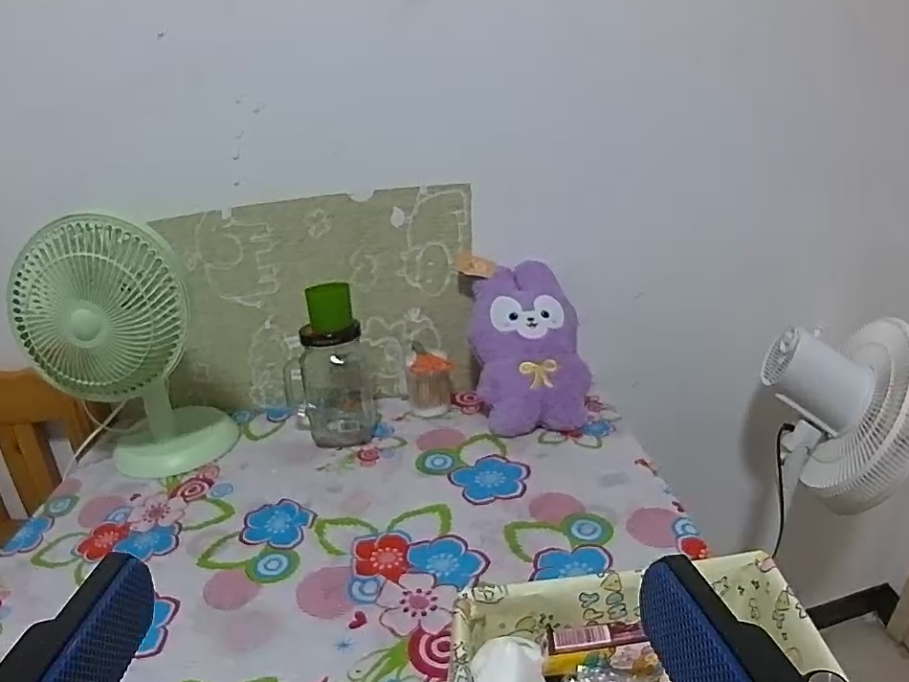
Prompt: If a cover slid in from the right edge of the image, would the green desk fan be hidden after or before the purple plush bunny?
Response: after

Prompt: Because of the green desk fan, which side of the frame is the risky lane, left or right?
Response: left

